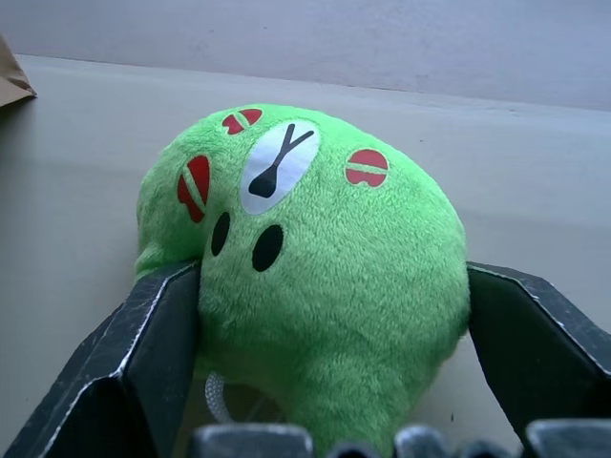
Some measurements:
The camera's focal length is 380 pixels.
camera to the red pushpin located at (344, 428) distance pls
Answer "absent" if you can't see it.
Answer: absent
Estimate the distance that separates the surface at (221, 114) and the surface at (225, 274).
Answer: roughly 50 millimeters
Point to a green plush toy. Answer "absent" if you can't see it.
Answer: (315, 248)
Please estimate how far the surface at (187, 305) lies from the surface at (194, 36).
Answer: ~114 millimeters
